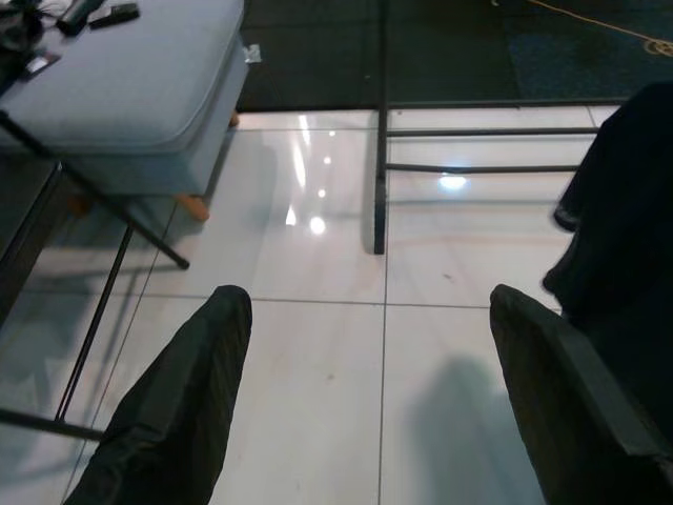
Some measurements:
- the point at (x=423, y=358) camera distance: 32 inches.
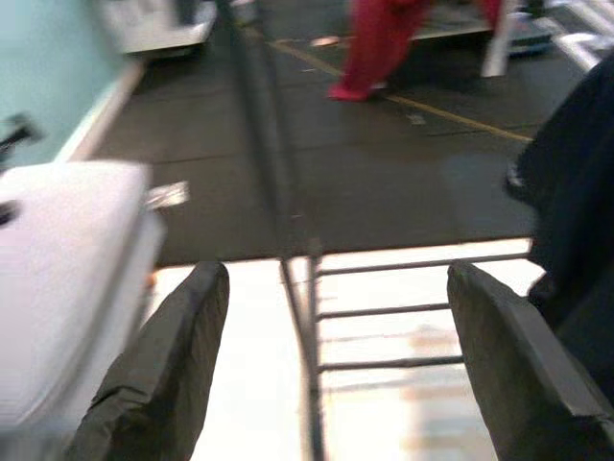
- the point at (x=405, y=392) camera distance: 30 inches.
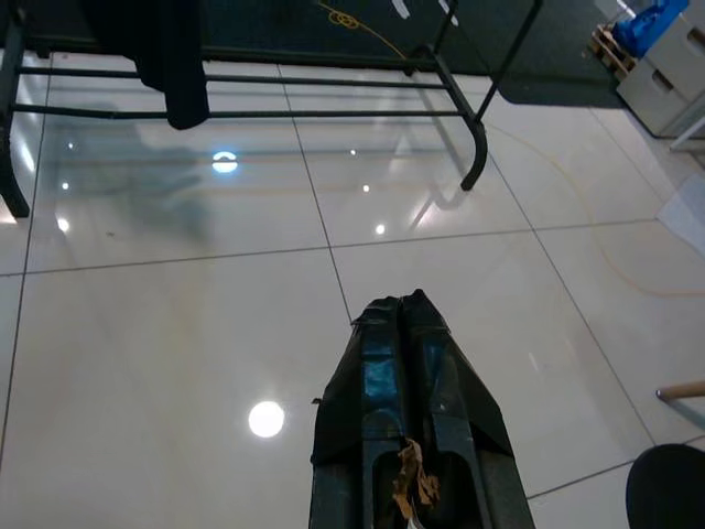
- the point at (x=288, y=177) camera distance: 41 inches.
